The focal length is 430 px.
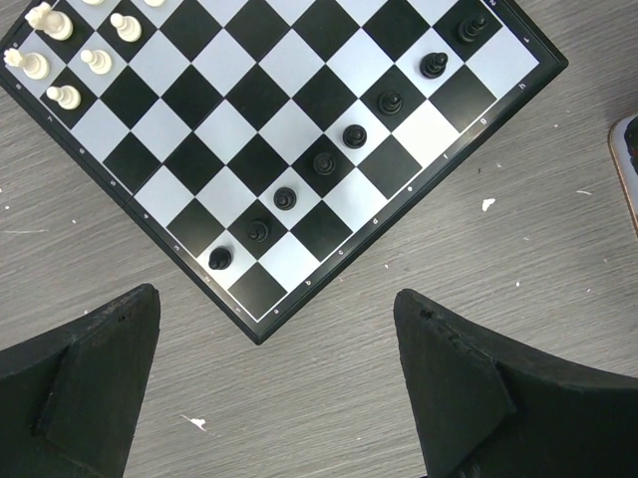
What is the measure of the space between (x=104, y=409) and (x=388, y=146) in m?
0.24

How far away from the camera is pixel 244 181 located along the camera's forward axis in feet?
0.97

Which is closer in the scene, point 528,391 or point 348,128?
point 528,391

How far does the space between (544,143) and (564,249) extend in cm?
7.6

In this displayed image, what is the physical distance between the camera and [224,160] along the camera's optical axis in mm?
294

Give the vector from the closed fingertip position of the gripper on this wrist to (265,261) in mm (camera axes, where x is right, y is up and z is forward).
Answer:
(-23, 3, 156)

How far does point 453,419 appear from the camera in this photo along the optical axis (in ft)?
0.33

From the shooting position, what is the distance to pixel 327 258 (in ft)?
1.00

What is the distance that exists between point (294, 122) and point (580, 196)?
0.672 feet

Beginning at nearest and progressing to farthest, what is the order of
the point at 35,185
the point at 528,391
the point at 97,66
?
1. the point at 528,391
2. the point at 97,66
3. the point at 35,185

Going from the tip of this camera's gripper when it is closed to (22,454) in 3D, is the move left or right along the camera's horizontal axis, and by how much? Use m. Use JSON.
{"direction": "left", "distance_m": 0.033}

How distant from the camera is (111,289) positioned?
325 millimetres

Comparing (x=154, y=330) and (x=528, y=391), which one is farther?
(x=154, y=330)

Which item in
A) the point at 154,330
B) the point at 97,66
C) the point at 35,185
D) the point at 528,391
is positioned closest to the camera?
the point at 528,391

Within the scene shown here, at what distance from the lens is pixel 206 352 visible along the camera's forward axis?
333mm

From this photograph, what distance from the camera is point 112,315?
0.10 metres

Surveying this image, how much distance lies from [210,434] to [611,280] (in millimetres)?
324

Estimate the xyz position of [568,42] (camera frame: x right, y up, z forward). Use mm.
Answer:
(164, 130, 298)

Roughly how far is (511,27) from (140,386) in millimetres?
294

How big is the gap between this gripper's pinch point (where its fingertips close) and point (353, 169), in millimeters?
164

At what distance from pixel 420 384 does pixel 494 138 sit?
23.5cm

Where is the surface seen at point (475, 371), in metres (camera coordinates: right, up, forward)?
(0.031, -0.027, 0.089)

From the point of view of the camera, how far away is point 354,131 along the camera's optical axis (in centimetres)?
28.6

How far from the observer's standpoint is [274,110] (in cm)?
28.8

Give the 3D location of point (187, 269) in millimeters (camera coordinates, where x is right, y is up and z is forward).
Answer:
(-96, -22, 307)

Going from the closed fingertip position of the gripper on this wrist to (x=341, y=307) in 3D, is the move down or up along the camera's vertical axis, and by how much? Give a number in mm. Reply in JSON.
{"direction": "down", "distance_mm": 33}
